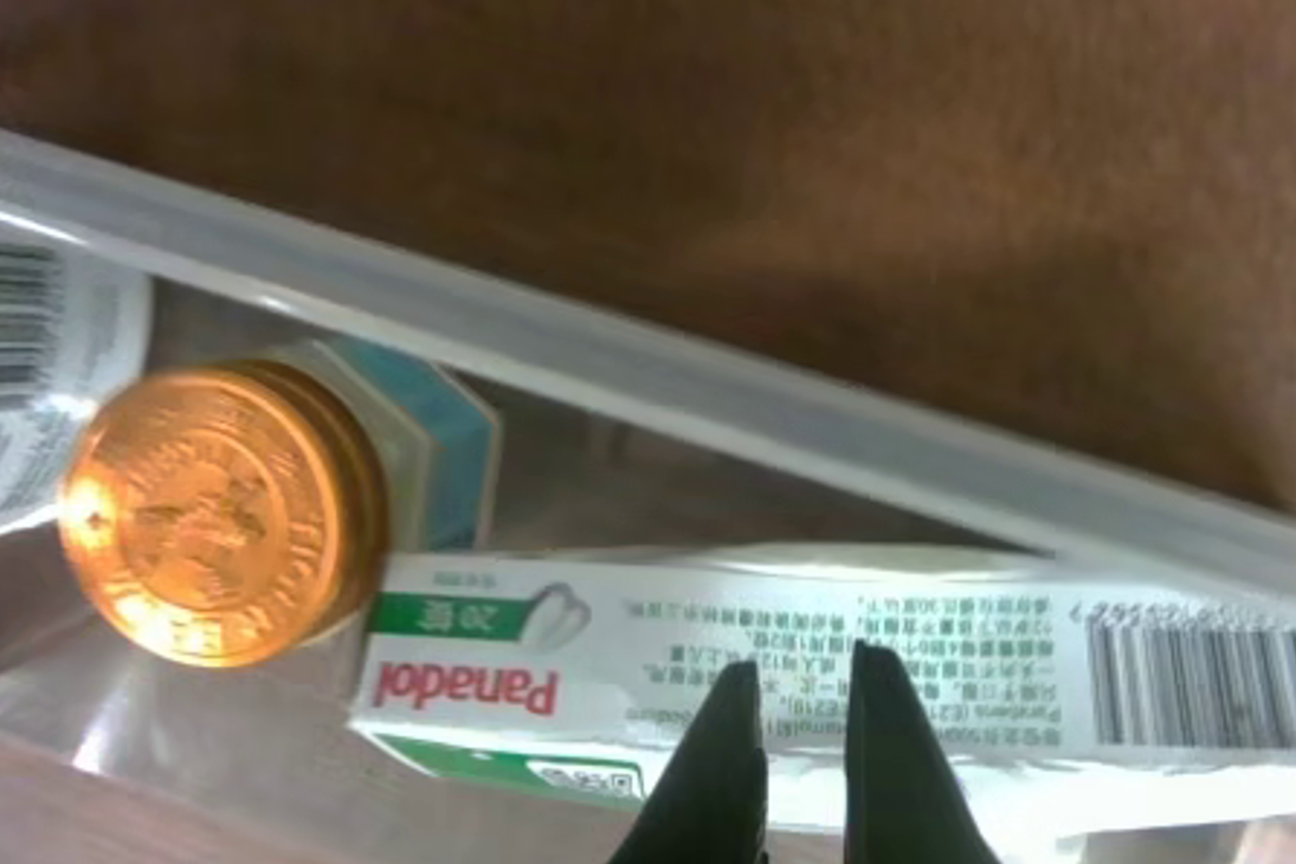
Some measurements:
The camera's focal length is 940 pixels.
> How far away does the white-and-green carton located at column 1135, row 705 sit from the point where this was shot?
In this image, the depth of the white-and-green carton located at column 1135, row 705 is roughly 4.3 in.
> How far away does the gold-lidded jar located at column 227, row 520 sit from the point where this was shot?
In this image, the depth of the gold-lidded jar located at column 227, row 520 is roughly 4.6 in.
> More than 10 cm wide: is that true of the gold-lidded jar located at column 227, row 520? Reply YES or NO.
NO
